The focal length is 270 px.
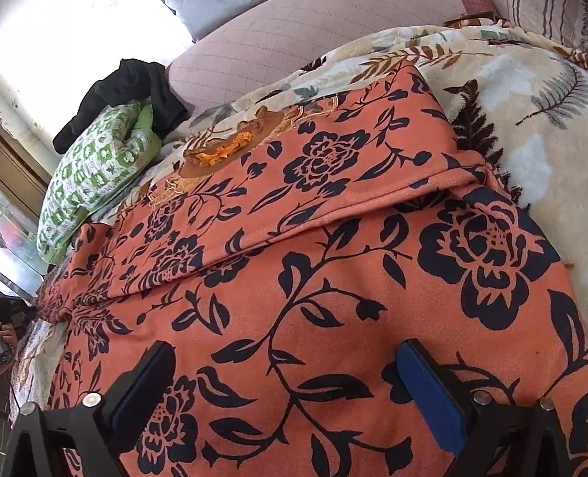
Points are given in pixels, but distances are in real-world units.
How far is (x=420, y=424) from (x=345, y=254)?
0.092 m

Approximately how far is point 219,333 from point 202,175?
0.234 m

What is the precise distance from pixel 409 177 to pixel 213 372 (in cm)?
15.1

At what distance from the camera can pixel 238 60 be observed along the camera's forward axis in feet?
1.422

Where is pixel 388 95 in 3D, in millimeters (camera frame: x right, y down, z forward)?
(84, -128, 203)

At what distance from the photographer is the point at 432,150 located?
13.5 centimetres

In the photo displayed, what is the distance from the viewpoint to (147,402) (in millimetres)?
71

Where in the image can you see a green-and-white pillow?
(95, 174)

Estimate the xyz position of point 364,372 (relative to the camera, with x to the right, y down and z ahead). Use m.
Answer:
(0.030, 0.055, 0.098)

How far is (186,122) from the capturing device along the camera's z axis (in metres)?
0.506

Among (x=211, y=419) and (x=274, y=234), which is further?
(x=274, y=234)

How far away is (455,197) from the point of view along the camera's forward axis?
0.417 ft

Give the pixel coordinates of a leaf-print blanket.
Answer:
(549, 139)

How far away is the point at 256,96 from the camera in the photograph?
1.501 feet

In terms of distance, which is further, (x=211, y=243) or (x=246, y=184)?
(x=246, y=184)

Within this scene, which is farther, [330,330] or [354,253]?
[354,253]

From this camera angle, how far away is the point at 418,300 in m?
0.107

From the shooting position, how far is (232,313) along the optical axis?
147 millimetres

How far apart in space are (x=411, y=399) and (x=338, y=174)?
14.2 centimetres
